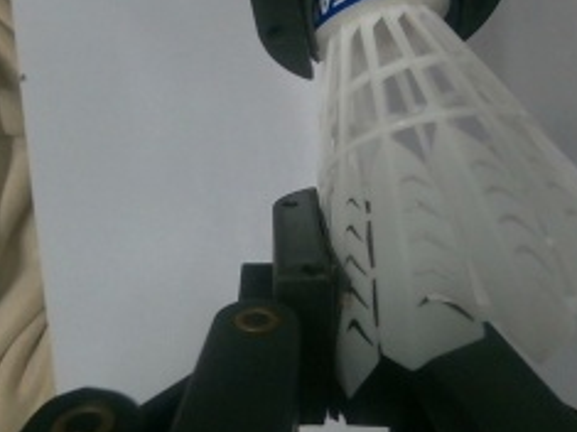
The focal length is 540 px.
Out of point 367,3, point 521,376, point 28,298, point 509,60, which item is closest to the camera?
point 521,376

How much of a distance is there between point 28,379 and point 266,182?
148mm

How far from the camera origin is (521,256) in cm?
6.3

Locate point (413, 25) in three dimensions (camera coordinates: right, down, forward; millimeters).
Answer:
(19, -29, 82)

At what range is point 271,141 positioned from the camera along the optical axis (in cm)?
17.6

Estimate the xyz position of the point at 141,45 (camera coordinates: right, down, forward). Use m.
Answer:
(-0.051, -0.059, 0.182)

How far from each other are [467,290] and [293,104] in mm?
121

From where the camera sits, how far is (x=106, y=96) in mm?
181

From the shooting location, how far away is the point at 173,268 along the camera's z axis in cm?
17.5

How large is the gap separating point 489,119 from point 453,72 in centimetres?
1.2

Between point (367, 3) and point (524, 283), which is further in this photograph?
point (367, 3)

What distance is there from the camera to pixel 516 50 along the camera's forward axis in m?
0.173

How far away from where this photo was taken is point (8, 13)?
0.790ft

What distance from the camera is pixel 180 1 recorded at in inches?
7.15

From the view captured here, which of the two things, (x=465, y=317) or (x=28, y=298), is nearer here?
(x=465, y=317)

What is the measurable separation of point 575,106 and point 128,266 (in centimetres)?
15.2

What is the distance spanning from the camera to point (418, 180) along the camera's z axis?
0.065 m

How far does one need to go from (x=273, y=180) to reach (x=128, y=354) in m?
0.075

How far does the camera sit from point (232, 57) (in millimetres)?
179

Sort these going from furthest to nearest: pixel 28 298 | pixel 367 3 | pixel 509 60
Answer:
1. pixel 28 298
2. pixel 509 60
3. pixel 367 3

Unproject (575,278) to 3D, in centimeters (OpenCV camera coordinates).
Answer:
(3.5, 0.8, 6.7)

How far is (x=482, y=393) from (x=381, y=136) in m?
0.032

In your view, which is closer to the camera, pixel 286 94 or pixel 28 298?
pixel 286 94
